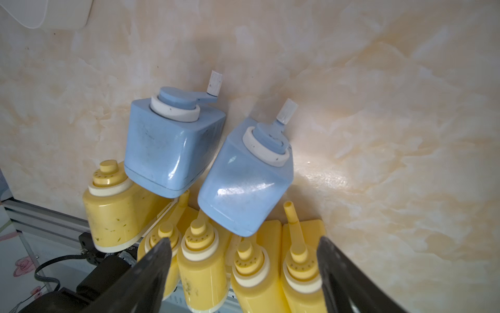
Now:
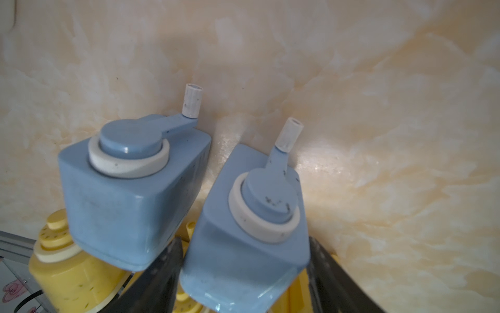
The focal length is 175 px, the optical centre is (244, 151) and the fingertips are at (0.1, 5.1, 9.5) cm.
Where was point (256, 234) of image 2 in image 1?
[261, 155]
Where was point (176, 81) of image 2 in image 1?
[202, 70]
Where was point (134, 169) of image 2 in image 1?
[180, 115]
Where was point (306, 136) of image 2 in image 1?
[298, 116]
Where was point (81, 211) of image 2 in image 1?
[140, 144]
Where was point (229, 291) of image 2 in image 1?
[235, 202]
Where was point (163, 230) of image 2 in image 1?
[191, 169]
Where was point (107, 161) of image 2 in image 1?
[165, 106]
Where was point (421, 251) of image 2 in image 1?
[389, 215]
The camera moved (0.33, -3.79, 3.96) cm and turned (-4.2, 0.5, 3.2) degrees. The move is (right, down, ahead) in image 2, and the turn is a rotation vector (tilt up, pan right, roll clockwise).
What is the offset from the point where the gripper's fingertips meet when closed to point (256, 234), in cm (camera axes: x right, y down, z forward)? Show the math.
Match in image 1: (261, 155)
Lens distortion: small
With the camera's turn undone = (261, 155) rotated by (4.2, -0.5, -3.2) degrees = (259, 141)
Shift in y = 141 - 234 = -93 px
Pixels from centre = 141 - 151 = -10 px
Depth = (focal length · move down - pixels from centre · move ahead) / shift = (175 · (-3.79) - (-10) · 3.96) / (-93) = (-663.25 - (-39.6)) / (-93) = -623.65 / (-93) = 6.7 cm
Right of the camera ≈ 0.5 cm
Down from the camera ≈ 2.9 cm
From the fingertips = (right, down, depth) - fingertips = (0.5, 2.9, 6.7) - (0.1, 5.1, 9.5) = (0.4, -2.2, -2.8) cm
Between the fingers? no
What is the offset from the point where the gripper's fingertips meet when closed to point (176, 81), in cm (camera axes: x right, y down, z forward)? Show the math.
Match in image 1: (202, 70)
Lens distortion: small, but non-square pixels can throw off triangulation
Depth ≈ 13.3 cm
Right of the camera ≈ -5.2 cm
Down from the camera ≈ -4.9 cm
From the fingertips = (right, down, depth) - fingertips = (-5.2, -4.9, 13.3) - (0.1, 5.1, 9.5) = (-5.3, -10.0, 3.8) cm
Between the fingers? no
